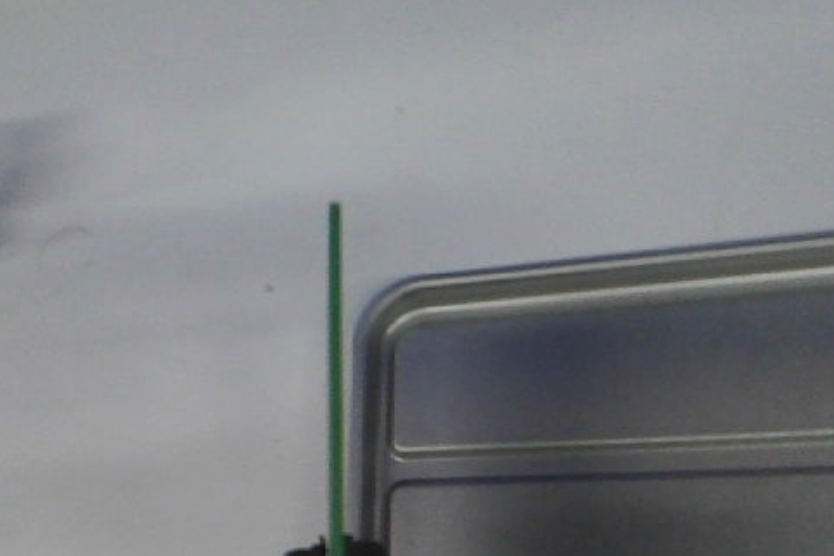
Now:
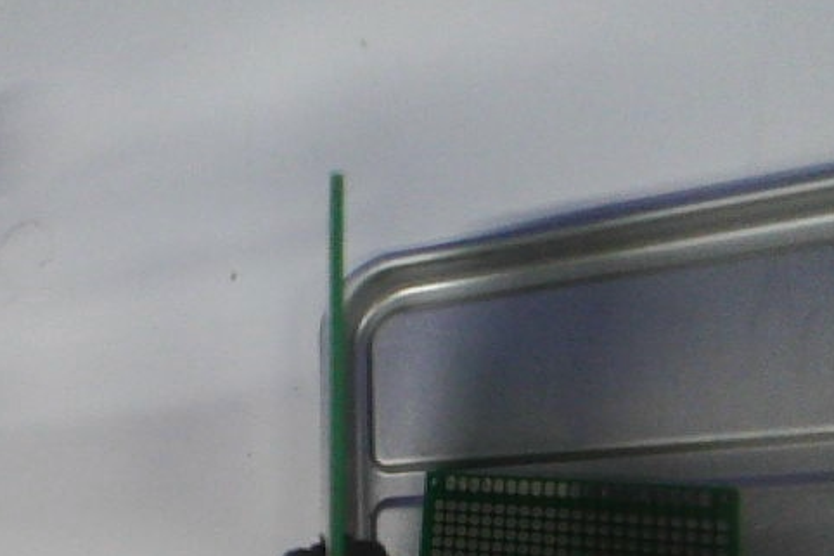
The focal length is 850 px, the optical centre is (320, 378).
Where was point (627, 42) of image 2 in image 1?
[620, 127]
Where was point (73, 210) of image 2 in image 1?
[118, 221]
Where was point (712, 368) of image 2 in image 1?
[684, 384]
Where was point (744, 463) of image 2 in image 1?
[709, 460]
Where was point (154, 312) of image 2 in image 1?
[192, 314]
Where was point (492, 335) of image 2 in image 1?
[501, 349]
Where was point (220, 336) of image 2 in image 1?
[253, 338]
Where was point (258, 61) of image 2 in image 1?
[302, 112]
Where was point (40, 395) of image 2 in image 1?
[73, 381]
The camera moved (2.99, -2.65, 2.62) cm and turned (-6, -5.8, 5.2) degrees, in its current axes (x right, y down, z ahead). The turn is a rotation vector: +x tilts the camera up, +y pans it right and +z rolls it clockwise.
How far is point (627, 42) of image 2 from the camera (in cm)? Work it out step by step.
Same point in image 1: (620, 127)
Lens distortion: small
Without the rotation = (620, 127) rotated by (6, 5.8, -5.2) degrees = (705, -19)
Disparity in x = 705 - 627 = 78 px
Pixels from centre = 705 - 320 = 385 px
Depth = (focal length * move right - pixels from centre * move ahead) / disparity = (850 * 2.99 - 385 * 2.62) / 78 = (2541.5 - 1008.7) / 78 = 1532.8 / 78 = 19.7 cm
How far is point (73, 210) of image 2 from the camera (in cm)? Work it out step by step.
Same point in image 1: (118, 221)
Lens distortion: small
Without the rotation = (118, 221) rotated by (6, 5.8, -5.2) degrees = (186, 146)
Disparity in x = 186 - 73 = 113 px
Pixels from centre = 186 - 320 = -134 px
Depth = (focal length * move right - pixels from centre * move ahead) / disparity = (850 * 2.99 - (-134) * 2.62) / 113 = (2541.5 - (-351.08)) / 113 = 2892.58 / 113 = 25.6 cm
